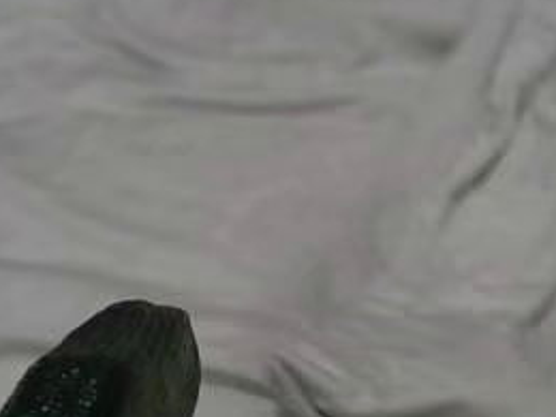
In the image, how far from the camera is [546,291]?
1.243 feet

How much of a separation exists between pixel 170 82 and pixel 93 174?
8.2 cm

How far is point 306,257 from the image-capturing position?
404mm

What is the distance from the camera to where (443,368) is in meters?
0.340

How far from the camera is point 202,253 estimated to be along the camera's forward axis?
0.412 metres

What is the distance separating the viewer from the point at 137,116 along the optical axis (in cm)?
49.1

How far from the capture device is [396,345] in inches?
13.85

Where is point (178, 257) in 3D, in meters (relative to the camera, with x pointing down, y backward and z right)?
(0.023, -0.411, -0.046)

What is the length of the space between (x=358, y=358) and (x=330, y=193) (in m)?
0.110

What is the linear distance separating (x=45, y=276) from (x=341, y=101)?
18.2 cm

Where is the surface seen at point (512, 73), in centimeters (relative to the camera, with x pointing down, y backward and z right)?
(-6.8, -43.4, 11.9)

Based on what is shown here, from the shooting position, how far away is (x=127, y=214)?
0.435 metres

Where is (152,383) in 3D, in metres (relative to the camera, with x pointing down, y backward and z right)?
(0.017, -0.082, -0.012)

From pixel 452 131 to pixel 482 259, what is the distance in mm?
82

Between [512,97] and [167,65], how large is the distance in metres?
0.207

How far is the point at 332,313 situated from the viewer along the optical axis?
0.378 m

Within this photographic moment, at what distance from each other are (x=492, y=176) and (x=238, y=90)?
15.6 centimetres

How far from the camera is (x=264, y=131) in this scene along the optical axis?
470 millimetres
